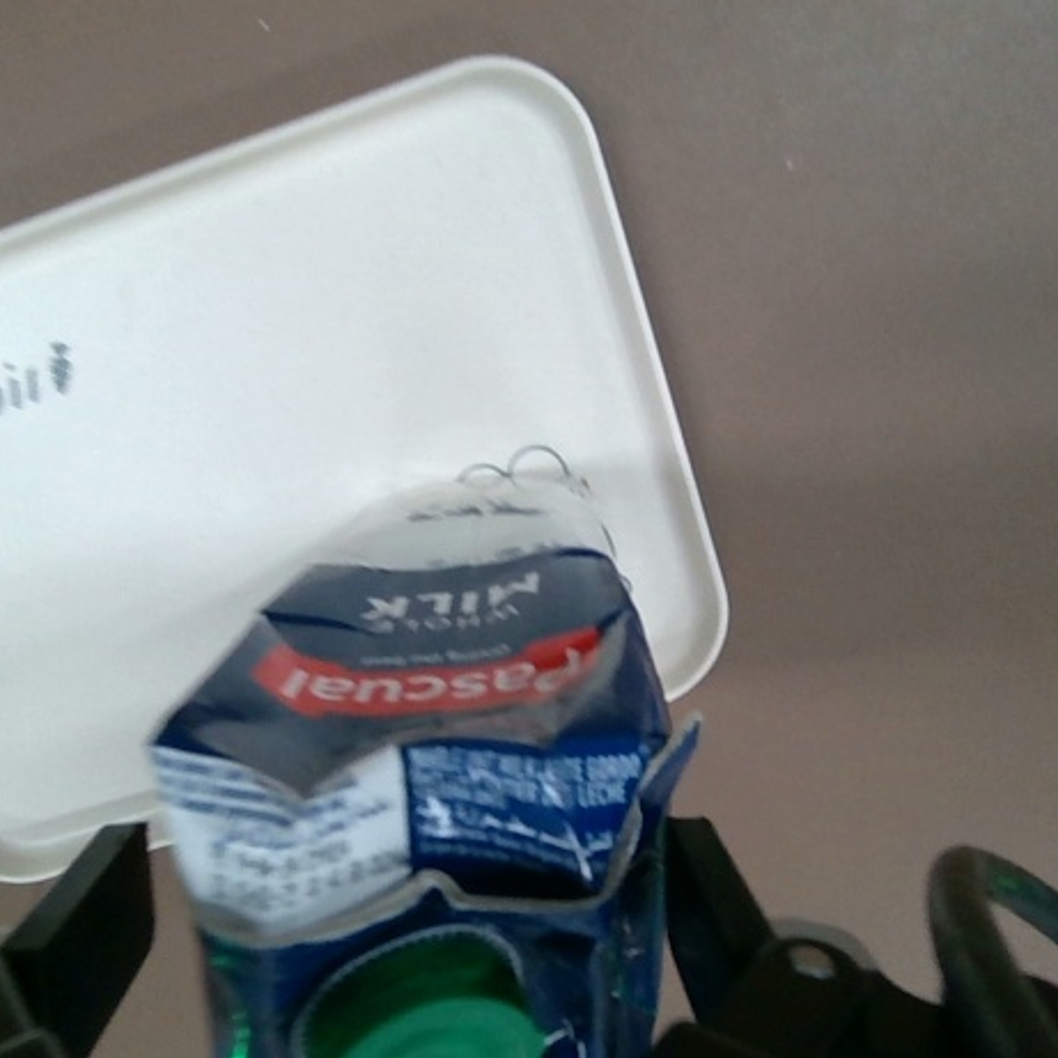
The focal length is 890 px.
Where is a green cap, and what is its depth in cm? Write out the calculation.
Position in the image: (432, 997)
Edges: (320, 993), (522, 993)
Size in the image = 522 − 320 = 202 px
Physical size ≈ 2.5 cm
Distance = focal length × physical size ÷ size in the image = 890 × 2.5 ÷ 202 = 11.0 cm
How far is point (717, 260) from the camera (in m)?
0.285
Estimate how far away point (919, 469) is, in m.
0.296
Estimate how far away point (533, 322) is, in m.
0.284
